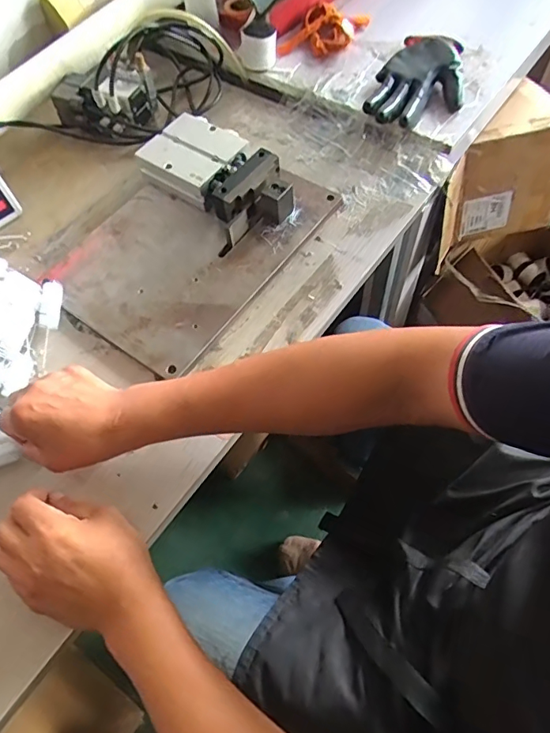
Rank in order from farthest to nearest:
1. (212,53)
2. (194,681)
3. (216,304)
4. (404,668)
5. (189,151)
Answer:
(212,53) → (189,151) → (216,304) → (404,668) → (194,681)

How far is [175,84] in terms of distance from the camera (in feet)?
2.467

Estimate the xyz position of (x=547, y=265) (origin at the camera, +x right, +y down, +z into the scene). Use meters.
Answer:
(0.706, -0.261, 1.269)

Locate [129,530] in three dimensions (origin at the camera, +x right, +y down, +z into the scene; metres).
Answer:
(-0.125, 0.140, 0.419)

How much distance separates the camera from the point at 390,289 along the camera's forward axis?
86.1 cm

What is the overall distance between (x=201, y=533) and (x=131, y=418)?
2.622ft

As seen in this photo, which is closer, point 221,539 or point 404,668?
point 404,668

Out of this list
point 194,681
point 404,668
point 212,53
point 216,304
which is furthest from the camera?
point 212,53

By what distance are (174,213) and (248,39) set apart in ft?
0.992

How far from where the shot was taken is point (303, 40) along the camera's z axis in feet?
2.464

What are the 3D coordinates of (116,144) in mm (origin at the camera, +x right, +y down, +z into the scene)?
(-223, -313, 690)

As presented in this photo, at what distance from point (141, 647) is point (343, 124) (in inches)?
25.72

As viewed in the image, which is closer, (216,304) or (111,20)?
(216,304)

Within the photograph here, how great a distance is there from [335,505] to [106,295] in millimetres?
773

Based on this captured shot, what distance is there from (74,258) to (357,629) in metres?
0.530

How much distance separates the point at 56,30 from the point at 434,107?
22.24 inches

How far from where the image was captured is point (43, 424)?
40.2 cm

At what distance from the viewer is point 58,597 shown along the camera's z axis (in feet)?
1.237

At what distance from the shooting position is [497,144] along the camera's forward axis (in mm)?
835

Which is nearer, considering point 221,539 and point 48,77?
point 48,77

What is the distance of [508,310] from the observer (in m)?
0.983

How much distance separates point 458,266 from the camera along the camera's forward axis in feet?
3.435

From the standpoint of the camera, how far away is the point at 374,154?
64.6 cm
